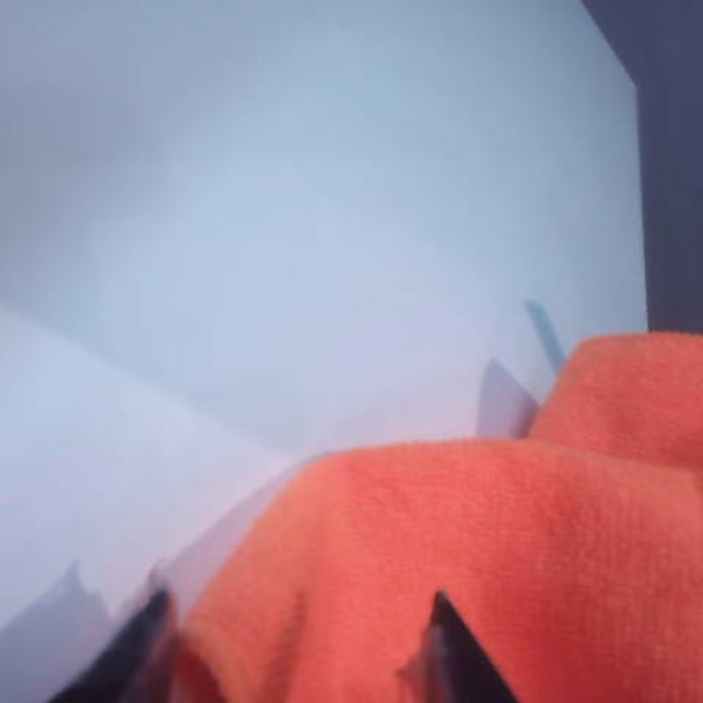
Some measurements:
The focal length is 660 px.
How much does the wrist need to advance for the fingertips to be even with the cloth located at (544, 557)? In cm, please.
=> 4.8
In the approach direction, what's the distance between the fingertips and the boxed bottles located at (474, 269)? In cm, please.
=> Boxed bottles not visible.
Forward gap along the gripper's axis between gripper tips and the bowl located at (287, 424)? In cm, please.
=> No bowl in view.
